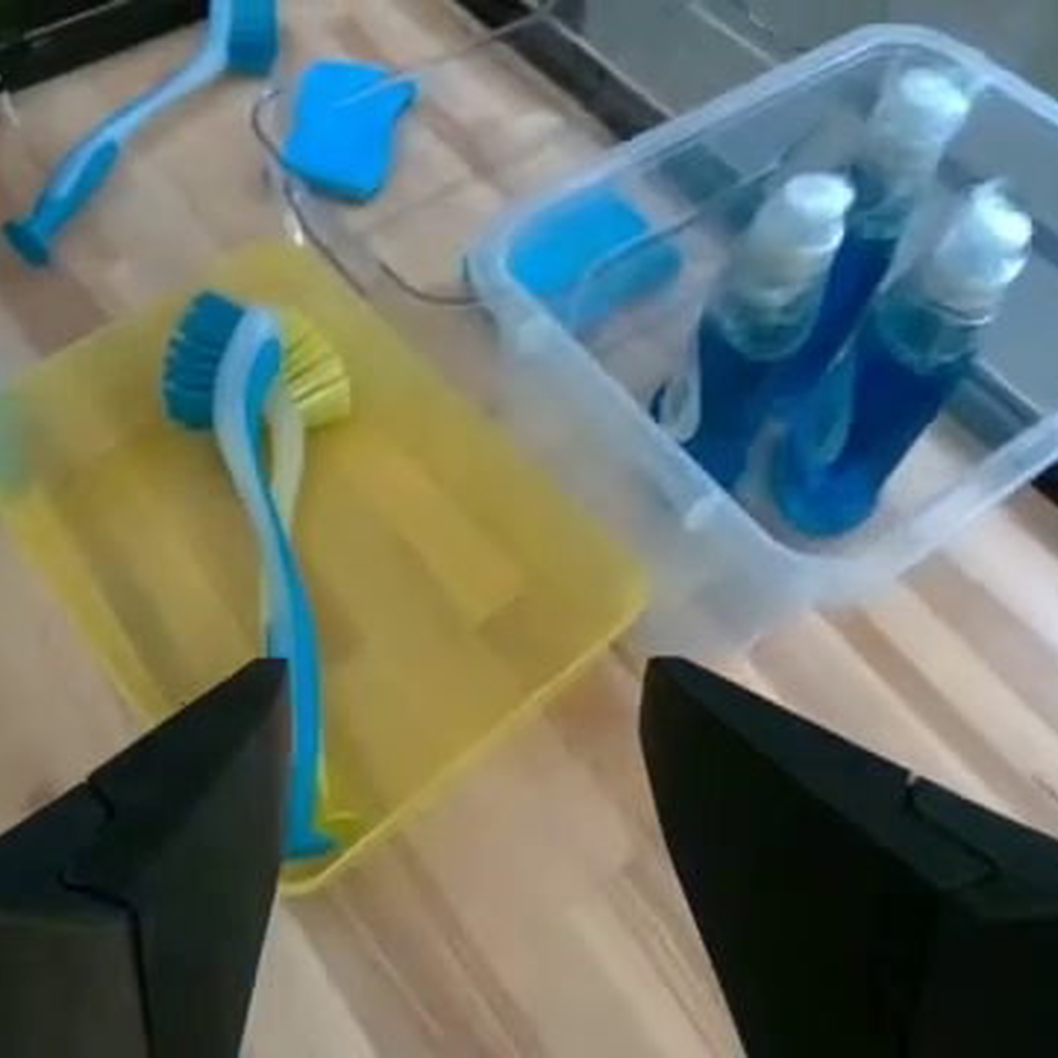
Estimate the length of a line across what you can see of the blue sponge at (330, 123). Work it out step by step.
Physical span ≈ 6.8 cm
Opposite edges: (295, 111), (395, 145)
Apparent span = √((395 - 295)² + (145 - 111)²) = 106 px
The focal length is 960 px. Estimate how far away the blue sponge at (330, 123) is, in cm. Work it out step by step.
Depth = focal length · physical span / apparent span = 960 · 6.8 / 106 = 61.6 cm
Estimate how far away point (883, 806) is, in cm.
7.0
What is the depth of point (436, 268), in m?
0.541
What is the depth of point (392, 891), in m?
0.375
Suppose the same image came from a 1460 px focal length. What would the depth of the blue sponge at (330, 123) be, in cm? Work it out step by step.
Depth = focal length · physical span / apparent span = 1460 · 6.8 / 106 = 93.7 cm
